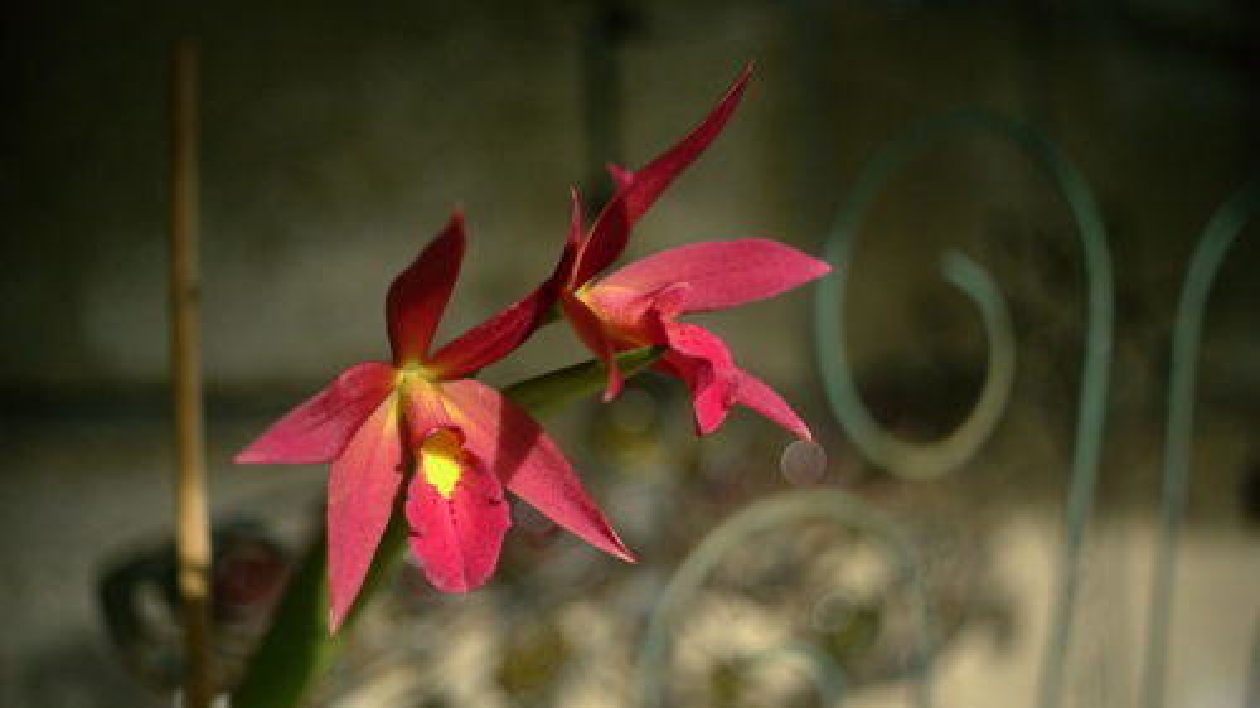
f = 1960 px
The magenta petal near (361, 505) is at a depth of 365 millimetres.
The depth of pixel (434, 391) is 382 millimetres.
The real-world distance between the magenta petal near (361, 505) and the narrow pointed petal near (719, 273) is approximately 87 millimetres.
The narrow pointed petal near (719, 273) appears at a camera distance of 397 millimetres.
Seen from the camera, pixel (464, 406) lies at a depth of 384 millimetres.
Seen from the camera, pixel (434, 457) lies at a depth of 376 millimetres.
Relative to the camera, pixel (558, 487) sits at a depth of 377 millimetres.
